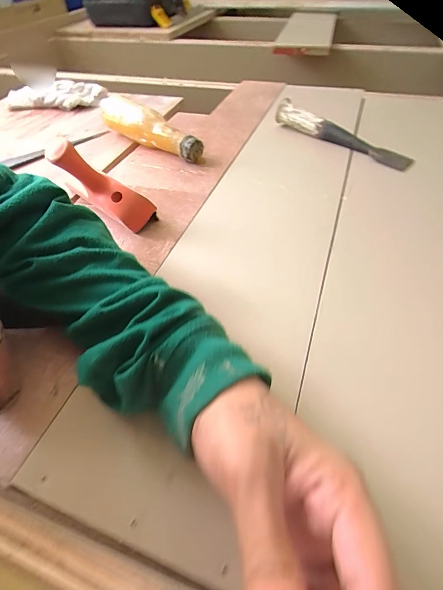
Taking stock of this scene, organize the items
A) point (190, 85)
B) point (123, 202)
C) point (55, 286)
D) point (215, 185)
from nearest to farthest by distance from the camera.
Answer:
point (55, 286)
point (123, 202)
point (215, 185)
point (190, 85)

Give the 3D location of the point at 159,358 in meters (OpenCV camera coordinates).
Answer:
(-0.035, 0.036, 0.183)

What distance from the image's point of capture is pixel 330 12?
102.3 cm

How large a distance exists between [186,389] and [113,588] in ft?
0.278

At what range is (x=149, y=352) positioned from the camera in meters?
0.184

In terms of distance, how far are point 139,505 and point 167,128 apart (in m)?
0.435

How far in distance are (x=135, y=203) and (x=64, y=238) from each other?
0.425 feet

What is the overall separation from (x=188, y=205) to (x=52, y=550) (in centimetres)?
32.5

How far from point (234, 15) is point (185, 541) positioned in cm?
168.2

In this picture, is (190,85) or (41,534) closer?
(41,534)

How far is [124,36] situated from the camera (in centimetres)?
113.1

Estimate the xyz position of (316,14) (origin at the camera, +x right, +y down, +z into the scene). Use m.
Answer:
(0.300, -0.891, 1.039)

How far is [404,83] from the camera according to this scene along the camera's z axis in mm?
968

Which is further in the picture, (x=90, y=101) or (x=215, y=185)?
(x=90, y=101)

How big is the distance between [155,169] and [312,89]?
397mm

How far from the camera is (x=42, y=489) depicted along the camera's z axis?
0.190 m

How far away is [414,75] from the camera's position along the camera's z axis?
927 millimetres

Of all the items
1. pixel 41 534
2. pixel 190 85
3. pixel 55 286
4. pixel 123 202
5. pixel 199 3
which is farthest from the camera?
pixel 199 3

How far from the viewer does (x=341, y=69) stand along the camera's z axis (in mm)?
947

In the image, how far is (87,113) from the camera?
23.14 inches

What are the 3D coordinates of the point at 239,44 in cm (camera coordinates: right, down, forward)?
(5.4, -76.9, 100.4)

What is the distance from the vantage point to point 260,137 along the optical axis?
50.0 cm

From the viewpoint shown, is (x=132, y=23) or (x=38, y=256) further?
(x=132, y=23)
